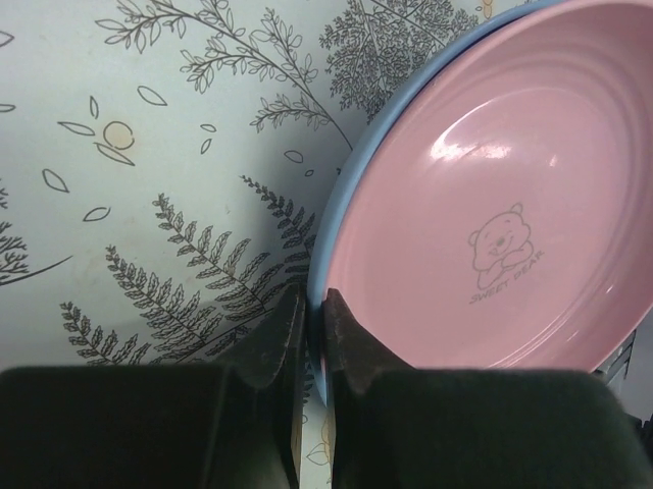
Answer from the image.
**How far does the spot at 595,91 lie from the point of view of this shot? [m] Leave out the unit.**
0.163

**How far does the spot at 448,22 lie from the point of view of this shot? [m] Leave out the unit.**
0.189

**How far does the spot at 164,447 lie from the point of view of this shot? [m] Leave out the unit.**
0.032

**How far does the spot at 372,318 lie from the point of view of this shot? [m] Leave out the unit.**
0.168

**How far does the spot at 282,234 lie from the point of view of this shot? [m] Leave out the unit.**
0.146

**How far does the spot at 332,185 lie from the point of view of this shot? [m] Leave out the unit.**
0.158

